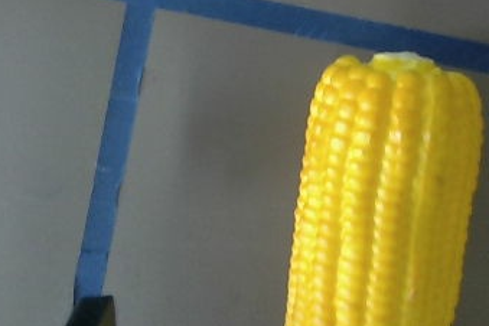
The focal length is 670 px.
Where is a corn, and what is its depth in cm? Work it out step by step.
Position in the image: (394, 127)
Edges: (294, 225), (463, 249)
Size in the image = √((463 - 294)² + (249 - 225)²) = 171 px
Actual size ≈ 5.0 cm
Depth = focal length × actual size / size in the image = 670 × 5.0 / 171 = 19.6 cm
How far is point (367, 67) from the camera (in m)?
0.194
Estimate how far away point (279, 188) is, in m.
0.231
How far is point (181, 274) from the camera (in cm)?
23.3
